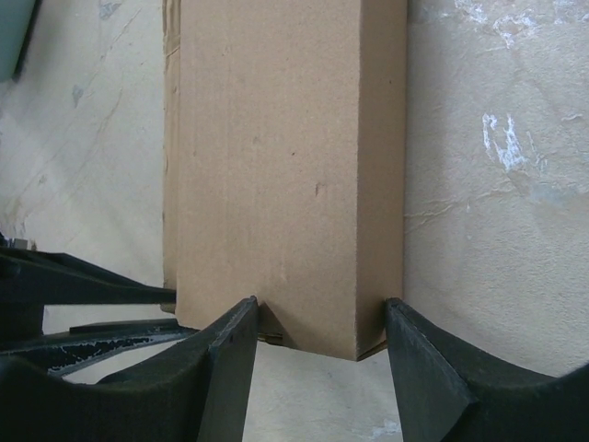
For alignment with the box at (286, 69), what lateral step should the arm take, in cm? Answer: 1.3 to the left
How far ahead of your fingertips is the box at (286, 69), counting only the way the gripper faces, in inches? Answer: 2.3
